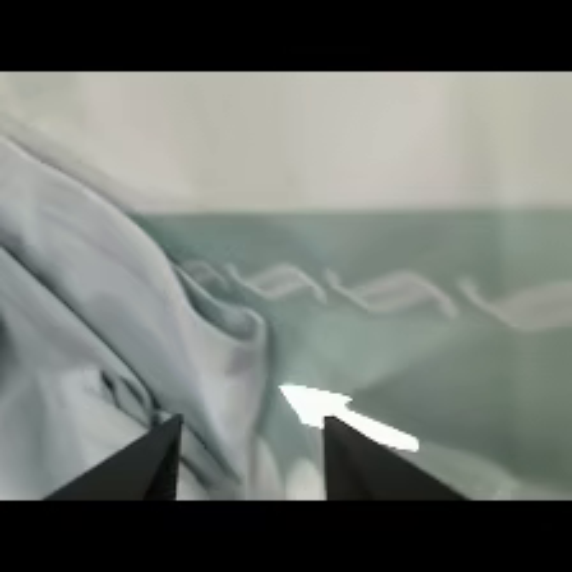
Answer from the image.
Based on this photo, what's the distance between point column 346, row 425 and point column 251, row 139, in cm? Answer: 9.2 centimeters
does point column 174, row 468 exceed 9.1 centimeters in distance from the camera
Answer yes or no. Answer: Yes
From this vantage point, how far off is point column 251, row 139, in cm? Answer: 17.4 centimeters
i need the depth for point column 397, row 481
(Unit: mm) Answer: 142 millimeters
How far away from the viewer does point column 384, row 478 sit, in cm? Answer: 14.4 centimeters
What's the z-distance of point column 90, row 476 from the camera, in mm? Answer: 142 millimeters
